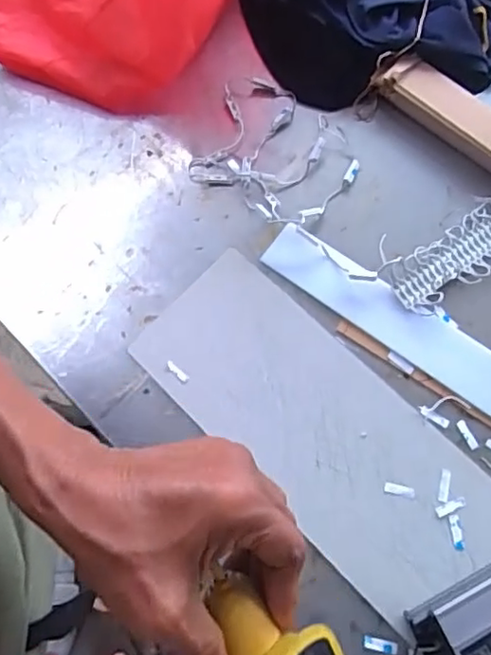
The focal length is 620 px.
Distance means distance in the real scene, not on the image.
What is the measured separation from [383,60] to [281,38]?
0.11 meters

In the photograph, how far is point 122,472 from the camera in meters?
0.31

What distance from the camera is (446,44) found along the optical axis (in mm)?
574

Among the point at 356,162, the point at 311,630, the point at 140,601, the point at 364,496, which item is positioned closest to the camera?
the point at 140,601

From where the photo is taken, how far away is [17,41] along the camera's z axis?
0.63 m

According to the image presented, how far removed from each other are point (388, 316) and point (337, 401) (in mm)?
90

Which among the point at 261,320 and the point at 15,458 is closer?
the point at 15,458

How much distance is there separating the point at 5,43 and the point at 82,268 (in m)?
0.26

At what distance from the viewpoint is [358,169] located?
0.60 metres

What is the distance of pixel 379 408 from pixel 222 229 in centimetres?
22.5

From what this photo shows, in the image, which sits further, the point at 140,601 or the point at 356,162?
the point at 356,162

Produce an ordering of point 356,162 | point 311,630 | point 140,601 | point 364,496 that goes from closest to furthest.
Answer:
point 140,601
point 311,630
point 364,496
point 356,162

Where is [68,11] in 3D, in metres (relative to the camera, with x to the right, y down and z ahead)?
(-0.181, -0.325, 0.606)

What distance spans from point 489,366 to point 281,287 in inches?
7.78

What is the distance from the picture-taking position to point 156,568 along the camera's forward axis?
0.29 m

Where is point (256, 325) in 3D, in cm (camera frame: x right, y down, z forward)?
(1.1, -0.4, 57.1)

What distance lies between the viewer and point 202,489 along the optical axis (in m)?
0.30

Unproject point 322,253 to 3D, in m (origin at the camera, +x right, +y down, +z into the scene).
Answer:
(0.074, -0.072, 0.575)

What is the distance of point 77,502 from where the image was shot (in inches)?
11.70

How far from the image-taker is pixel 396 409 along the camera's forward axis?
542mm

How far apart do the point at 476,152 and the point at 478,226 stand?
76mm

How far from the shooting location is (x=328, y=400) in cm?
54.9

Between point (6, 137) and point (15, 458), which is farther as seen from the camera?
point (6, 137)
